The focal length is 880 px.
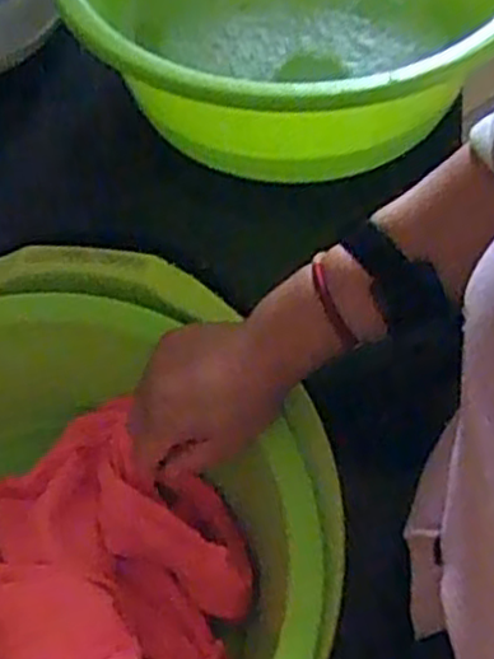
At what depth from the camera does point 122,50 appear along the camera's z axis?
1.830 feet

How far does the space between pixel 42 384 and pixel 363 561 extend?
0.257 m

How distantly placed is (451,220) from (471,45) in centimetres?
17.7

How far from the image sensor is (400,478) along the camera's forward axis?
56.4 centimetres

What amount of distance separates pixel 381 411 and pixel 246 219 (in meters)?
0.198

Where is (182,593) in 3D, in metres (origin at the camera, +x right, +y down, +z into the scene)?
(-0.043, 0.175, 0.581)

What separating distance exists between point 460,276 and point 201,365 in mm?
157

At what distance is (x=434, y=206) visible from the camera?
18.56 inches

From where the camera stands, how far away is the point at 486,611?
0.306 m

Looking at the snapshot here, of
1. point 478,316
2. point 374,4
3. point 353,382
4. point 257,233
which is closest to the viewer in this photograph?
point 478,316

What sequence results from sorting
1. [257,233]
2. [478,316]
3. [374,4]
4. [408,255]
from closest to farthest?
[478,316]
[408,255]
[257,233]
[374,4]

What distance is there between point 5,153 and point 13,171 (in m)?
0.034

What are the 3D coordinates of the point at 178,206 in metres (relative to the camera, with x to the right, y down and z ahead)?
(-0.051, -0.092, 0.654)

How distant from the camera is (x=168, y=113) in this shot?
1.916 feet

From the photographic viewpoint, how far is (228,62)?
69.2cm

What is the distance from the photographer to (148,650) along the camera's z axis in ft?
1.833

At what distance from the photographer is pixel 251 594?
579mm

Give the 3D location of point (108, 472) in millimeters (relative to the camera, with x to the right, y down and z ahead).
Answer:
(-100, 104, 631)

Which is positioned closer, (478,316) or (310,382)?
(478,316)

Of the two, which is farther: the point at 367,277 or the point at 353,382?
the point at 353,382

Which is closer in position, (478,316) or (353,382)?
(478,316)

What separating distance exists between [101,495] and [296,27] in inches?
15.81

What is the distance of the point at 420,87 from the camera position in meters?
0.557
